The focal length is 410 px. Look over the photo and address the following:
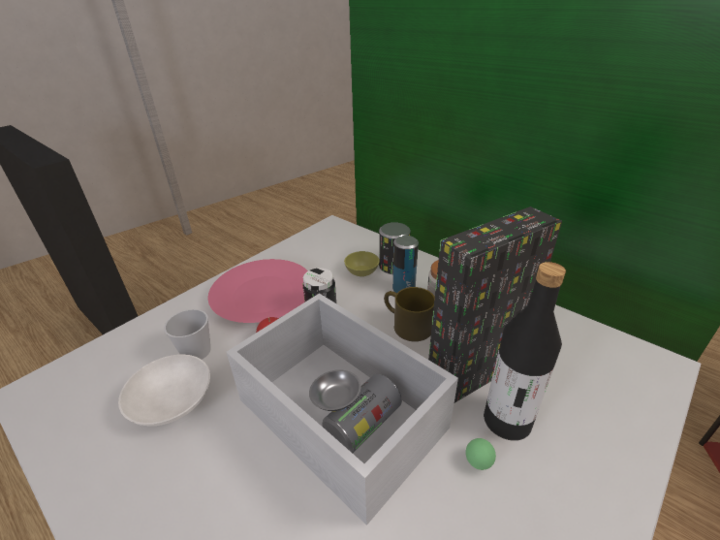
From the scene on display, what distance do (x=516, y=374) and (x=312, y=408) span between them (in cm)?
33.6

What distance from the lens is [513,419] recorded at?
619mm

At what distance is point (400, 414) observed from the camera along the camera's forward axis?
68.8 centimetres

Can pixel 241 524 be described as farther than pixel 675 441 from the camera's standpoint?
No

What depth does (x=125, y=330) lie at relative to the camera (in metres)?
0.877

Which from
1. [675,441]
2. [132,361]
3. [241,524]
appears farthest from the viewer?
[132,361]

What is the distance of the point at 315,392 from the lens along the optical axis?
2.115 ft

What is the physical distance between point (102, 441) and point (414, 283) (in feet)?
2.146

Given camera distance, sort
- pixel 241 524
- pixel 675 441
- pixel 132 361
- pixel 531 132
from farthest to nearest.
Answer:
pixel 531 132 > pixel 132 361 > pixel 675 441 > pixel 241 524

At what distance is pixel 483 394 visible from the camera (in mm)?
721

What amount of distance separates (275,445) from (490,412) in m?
0.343

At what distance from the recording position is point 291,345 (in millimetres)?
749

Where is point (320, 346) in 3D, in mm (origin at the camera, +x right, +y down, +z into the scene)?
(-79, 153, 818)

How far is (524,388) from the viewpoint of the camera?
57.7 centimetres

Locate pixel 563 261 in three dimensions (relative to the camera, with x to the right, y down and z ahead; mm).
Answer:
(484, -20, 986)

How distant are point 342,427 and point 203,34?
2638mm

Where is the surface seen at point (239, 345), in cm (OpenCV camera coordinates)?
(-19.4, 12.3, 66.4)

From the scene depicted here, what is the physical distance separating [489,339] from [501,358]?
0.076 meters

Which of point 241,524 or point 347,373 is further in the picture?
point 347,373

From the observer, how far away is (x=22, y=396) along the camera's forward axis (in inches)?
29.13

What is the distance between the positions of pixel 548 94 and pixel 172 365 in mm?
911

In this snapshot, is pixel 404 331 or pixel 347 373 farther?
pixel 404 331

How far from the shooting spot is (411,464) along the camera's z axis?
0.593m
